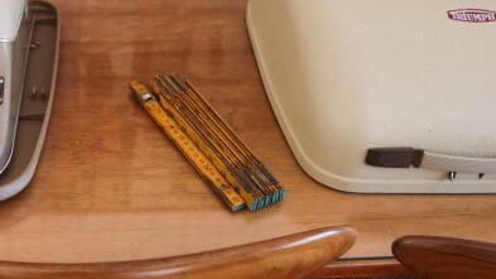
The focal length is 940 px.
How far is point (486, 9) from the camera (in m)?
0.926
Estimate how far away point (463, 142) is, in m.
0.866
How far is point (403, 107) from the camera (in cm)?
86.2
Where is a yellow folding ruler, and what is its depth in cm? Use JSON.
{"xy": [187, 148], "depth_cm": 92.9}
